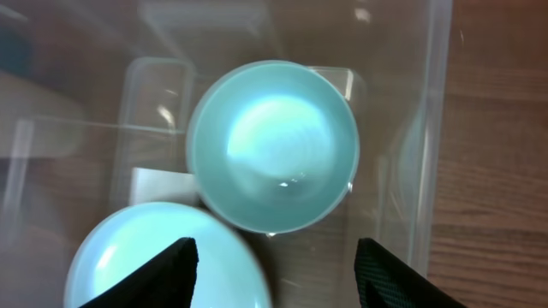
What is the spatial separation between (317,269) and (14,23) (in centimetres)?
45.7

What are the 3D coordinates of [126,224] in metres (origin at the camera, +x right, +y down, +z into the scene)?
(-0.136, 0.067, 0.259)

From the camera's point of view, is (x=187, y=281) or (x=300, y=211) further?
(x=300, y=211)

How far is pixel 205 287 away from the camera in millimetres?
256

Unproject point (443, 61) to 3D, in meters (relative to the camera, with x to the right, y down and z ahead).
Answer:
(0.154, -0.082, 0.246)

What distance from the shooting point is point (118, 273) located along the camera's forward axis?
0.270 metres

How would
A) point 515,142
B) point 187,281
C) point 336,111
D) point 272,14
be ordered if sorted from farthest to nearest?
point 272,14 > point 515,142 > point 336,111 > point 187,281

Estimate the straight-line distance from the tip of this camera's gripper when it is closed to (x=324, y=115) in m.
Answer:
0.144

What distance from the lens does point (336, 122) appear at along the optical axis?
0.210 m

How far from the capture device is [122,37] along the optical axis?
0.310 meters

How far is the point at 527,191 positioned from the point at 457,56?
0.127 metres

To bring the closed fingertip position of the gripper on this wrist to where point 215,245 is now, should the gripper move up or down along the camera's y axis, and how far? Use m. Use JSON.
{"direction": "down", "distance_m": 0.050}

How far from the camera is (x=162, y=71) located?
0.294 meters

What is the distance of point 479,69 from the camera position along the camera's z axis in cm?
24.0

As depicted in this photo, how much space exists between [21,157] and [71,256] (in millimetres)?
133

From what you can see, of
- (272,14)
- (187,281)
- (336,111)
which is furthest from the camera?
(272,14)

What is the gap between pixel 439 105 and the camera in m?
0.244

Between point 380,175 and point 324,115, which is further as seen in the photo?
point 380,175

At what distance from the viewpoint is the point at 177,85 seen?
29.0 cm

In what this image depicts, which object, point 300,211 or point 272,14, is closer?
point 300,211

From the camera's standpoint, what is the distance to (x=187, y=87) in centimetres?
28.8

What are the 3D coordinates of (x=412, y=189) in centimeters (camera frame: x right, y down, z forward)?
(12.3, 3.2, 24.2)

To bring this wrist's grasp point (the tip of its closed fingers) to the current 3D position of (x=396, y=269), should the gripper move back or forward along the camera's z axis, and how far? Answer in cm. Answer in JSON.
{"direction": "back", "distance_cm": 2.6}

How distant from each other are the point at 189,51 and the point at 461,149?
277 millimetres

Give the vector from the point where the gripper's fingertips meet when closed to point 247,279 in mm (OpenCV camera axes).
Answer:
(-21, 78, 152)

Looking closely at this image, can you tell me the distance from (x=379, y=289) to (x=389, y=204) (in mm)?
186

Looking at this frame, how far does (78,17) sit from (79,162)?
173 millimetres
